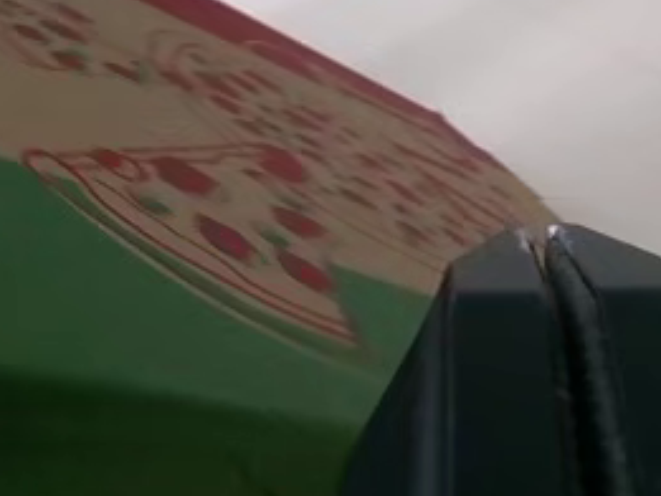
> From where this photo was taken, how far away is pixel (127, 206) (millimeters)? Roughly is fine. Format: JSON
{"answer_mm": 131}
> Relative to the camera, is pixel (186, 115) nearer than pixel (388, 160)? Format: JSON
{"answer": true}
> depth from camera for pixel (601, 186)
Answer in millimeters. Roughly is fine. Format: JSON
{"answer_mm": 358}
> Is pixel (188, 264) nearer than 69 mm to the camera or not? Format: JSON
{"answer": false}
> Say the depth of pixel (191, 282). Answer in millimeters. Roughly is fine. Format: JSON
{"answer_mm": 122}
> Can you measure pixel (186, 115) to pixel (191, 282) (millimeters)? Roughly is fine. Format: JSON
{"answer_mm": 68}
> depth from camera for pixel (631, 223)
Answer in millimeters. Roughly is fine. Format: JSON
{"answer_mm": 339}
